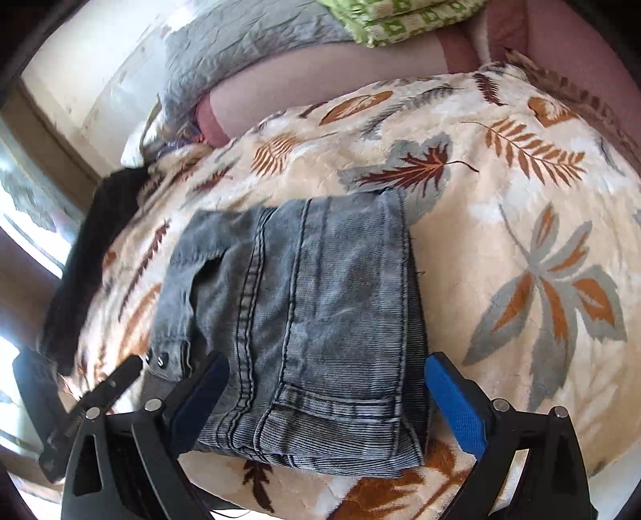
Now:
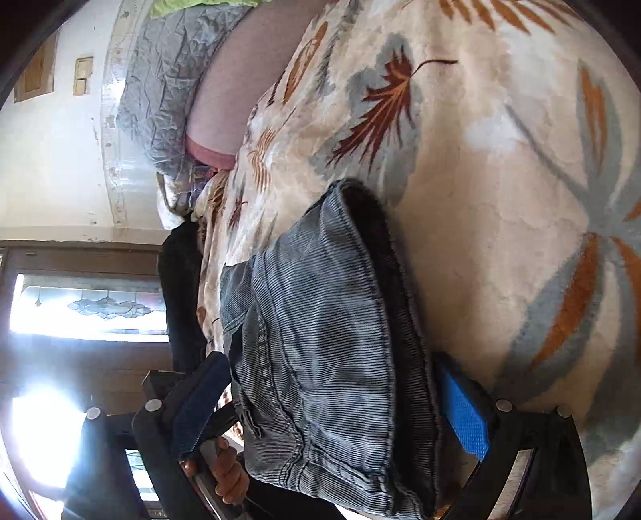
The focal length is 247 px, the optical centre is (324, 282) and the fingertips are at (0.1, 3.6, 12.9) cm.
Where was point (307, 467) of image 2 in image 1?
[274, 411]
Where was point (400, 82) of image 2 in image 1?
[435, 163]
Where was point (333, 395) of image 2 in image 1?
[341, 327]
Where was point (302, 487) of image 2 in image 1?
[266, 435]
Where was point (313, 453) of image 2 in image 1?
[289, 392]
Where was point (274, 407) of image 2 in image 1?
[235, 343]
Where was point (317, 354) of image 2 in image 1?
[339, 286]
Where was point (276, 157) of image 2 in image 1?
[309, 153]
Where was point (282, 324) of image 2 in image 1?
[303, 256]
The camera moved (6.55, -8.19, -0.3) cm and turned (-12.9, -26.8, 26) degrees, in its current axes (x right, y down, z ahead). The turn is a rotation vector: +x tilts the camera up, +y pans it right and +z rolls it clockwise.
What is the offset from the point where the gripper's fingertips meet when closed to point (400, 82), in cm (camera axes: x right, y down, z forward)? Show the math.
In image 1: (435, 163)
Lens distortion: significant, but it mostly cancels in the depth
Without the rotation = (435, 163) rotated by (12.9, 26.8, -26) degrees = (534, -85)
Disparity in y = -85 - 82 = -167 px
Pixels from centre = -85 - 282 = -367 px
Depth = (focal length × move down - pixels from centre × move ahead) / disparity = (247 × (-8.19) - (-367) × (-0.3)) / (-167) = (-2022.93 - 110.1) / (-167) = -2133.03 / (-167) = 12.8 cm
Right of the camera ≈ 5.5 cm
Down from the camera ≈ -14.4 cm
Offset = (right, down, depth) - fingertips = (5.5, -14.4, 12.8) - (0.1, 3.6, 12.9) = (5.4, -18.0, -0.1) cm
Between the fingers? no
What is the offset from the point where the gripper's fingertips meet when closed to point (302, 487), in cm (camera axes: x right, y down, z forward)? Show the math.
In image 1: (266, 435)
Lens distortion: significant, but it mostly cancels in the depth
Without the rotation = (266, 435) rotated by (12.9, 26.8, -26) degrees = (439, 357)
Disparity in x = 439 - 302 = 137 px
Pixels from centre = 439 - 324 = 115 px
Depth = (focal length × move right - pixels from centre × move ahead) / disparity = (247 × 6.55 - 115 × (-0.3)) / 137 = (1617.85 - (-34.5)) / 137 = 1652.35 / 137 = 12.1 cm
Right of the camera ≈ -1.5 cm
Down from the camera ≈ 13.6 cm
Offset = (right, down, depth) - fingertips = (-1.5, 13.6, 12.1) - (0.1, 3.6, 12.9) = (-1.6, 10.0, -0.8) cm
Between the fingers? no
